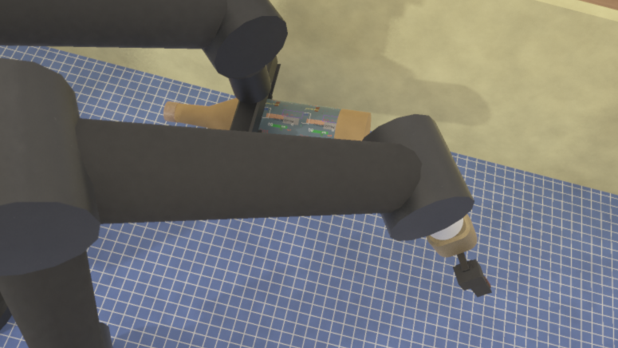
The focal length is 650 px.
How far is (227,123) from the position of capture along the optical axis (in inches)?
36.06

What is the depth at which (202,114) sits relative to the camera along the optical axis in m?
0.94

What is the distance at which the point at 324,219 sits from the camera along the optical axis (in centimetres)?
101.9

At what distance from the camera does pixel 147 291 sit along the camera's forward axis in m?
0.93

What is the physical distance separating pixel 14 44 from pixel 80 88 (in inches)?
22.03

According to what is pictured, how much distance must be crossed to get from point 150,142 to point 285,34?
35.1 cm

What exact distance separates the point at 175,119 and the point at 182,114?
0.01m

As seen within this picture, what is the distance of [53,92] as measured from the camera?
376mm

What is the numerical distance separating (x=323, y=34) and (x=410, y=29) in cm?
12.8

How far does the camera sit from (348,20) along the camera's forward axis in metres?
0.91

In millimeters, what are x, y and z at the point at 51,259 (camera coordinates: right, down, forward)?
(-154, 51, 386)

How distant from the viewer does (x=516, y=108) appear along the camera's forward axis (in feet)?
3.25

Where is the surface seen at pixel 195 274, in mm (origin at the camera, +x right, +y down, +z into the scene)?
(-166, 148, 947)

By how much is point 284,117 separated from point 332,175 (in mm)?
393

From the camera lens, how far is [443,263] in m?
1.01

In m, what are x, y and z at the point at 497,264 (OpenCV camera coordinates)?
(0.296, 0.143, 1.018)

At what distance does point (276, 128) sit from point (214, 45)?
234 mm

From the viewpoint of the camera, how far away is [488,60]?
3.008 ft
